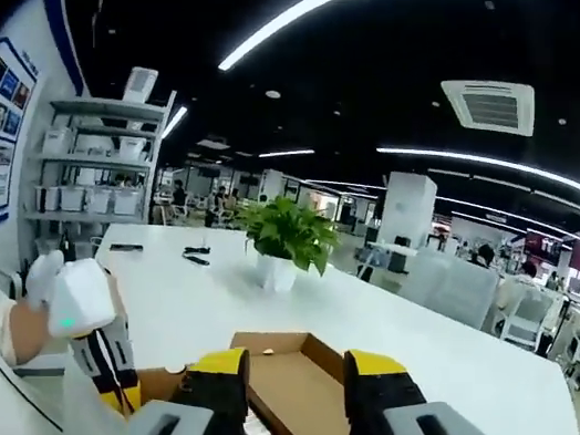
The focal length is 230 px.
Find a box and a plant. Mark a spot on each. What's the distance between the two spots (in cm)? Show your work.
Box: at (296, 394), depth ≈ 25.7 cm
Plant: at (283, 230), depth ≈ 74.0 cm
Offset across the image ≈ 24.2 cm
Depth offset = 74.0 - 25.7 = 48.3 cm
Distance = √(offset across the image² + depth offset²) = √(24.2² + 48.3²) = 54.0 cm
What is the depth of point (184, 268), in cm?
83.7
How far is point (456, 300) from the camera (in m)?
0.831
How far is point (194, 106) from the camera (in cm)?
342.7
